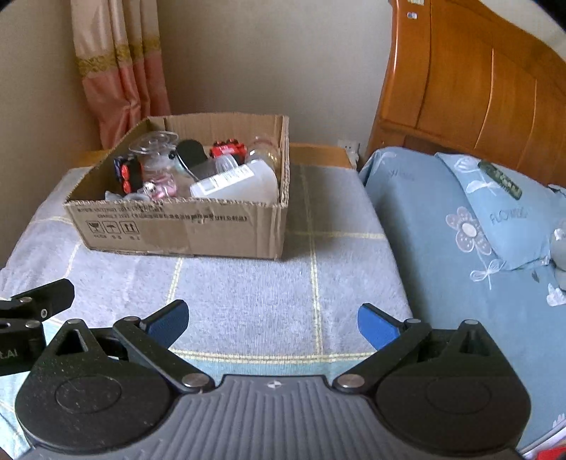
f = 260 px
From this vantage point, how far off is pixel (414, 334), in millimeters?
approx. 77 millimeters
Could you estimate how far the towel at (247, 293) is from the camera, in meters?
approx. 0.258 meters
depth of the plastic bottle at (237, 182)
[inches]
approx. 9.9 inches
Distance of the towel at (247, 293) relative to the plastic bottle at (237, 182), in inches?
approx. 4.3 inches
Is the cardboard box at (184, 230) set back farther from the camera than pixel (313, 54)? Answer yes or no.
no
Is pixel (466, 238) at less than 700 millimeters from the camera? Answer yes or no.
yes
